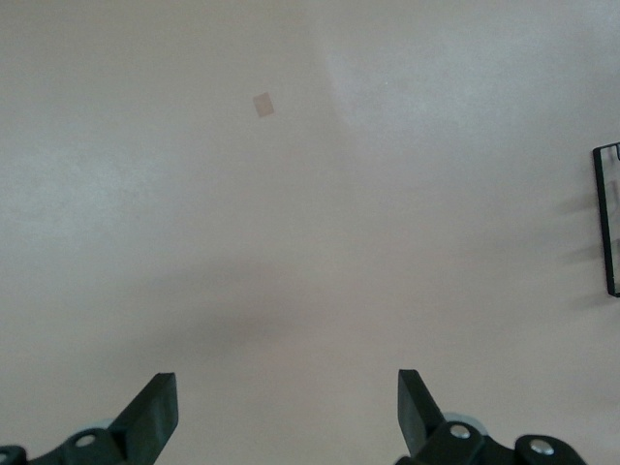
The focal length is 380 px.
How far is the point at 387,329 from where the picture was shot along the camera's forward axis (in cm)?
58.5

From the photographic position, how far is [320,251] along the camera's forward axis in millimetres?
566

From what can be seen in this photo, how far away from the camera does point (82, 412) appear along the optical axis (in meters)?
0.621

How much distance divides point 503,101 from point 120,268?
61.7 cm

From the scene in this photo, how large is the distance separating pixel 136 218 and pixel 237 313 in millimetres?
211

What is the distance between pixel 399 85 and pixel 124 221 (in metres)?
0.450

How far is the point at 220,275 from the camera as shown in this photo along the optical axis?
57.6 cm

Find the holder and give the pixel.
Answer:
(608, 218)

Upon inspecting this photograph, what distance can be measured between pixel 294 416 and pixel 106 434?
0.564 meters

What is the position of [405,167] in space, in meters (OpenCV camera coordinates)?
(0.134, -0.101, 0.543)

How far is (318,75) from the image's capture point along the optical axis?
0.524 m

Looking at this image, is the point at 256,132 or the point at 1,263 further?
the point at 1,263

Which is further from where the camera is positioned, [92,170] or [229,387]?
[229,387]

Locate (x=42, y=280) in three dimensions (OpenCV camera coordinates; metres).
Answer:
(-0.425, 0.069, 0.584)

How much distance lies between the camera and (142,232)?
1.863 feet

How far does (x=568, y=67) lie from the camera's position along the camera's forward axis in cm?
51.5

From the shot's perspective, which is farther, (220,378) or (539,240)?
(220,378)

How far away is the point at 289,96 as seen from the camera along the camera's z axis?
53.0 cm
